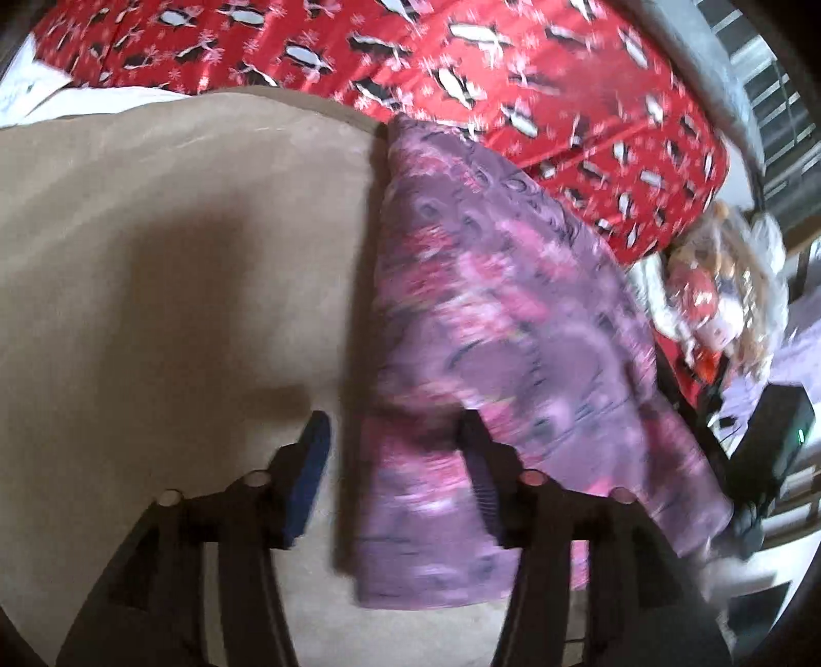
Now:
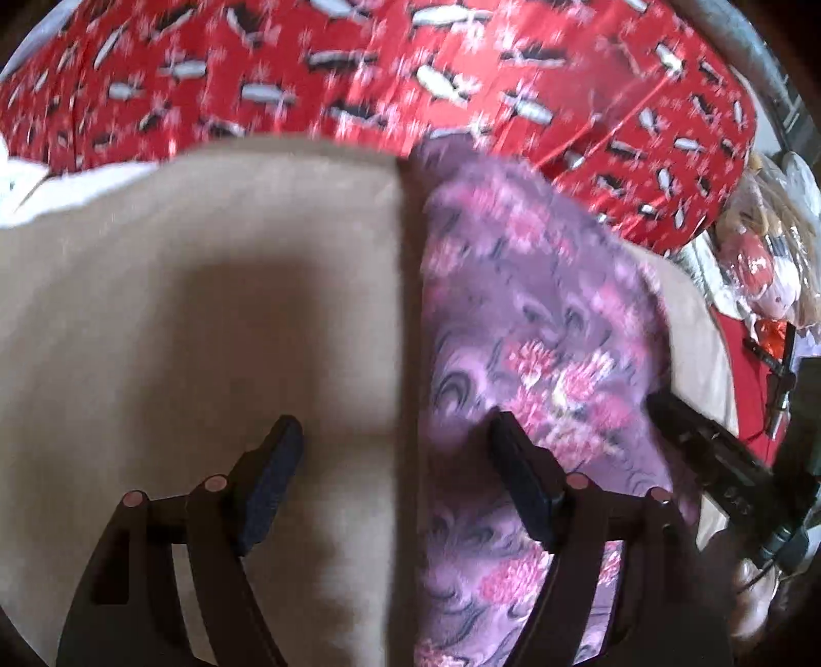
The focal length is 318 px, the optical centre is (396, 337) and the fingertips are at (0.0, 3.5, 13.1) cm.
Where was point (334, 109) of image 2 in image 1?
[359, 85]
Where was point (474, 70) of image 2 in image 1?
[484, 82]
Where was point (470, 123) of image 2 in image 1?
[468, 123]
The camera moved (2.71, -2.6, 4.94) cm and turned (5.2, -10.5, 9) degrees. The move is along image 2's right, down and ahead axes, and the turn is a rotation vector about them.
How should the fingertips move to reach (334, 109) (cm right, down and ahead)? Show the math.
Same point in image 1: (359, 85)
Lens distortion: too large to triangulate
Depth ≈ 21.7 cm
Right of the camera ≈ -5.3 cm
Down from the camera ≈ -19.5 cm
From the fingertips = (right, down, depth) - fingertips = (-5.3, -19.5, 21.7) - (0.0, 3.5, 13.1) = (-5.3, -23.0, 8.6) cm
Would closing now pinch that exact spot? no
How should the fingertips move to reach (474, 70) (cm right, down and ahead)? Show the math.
Same point in image 1: (484, 82)
Lens distortion: too large to triangulate
Depth ≈ 18.1 cm
Right of the camera ≈ 6.3 cm
Down from the camera ≈ -21.5 cm
From the fingertips = (right, down, depth) - fingertips = (6.3, -21.5, 18.1) - (0.0, 3.5, 13.1) = (6.3, -25.0, 5.0) cm
Would closing now pinch that exact spot? no
